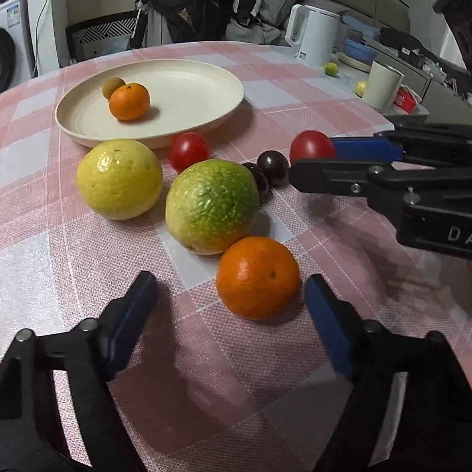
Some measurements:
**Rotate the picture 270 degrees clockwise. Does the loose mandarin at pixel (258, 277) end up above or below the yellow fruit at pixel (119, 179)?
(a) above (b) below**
a

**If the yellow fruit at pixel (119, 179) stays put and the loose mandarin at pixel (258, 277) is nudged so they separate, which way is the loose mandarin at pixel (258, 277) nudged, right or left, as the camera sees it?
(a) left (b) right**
b

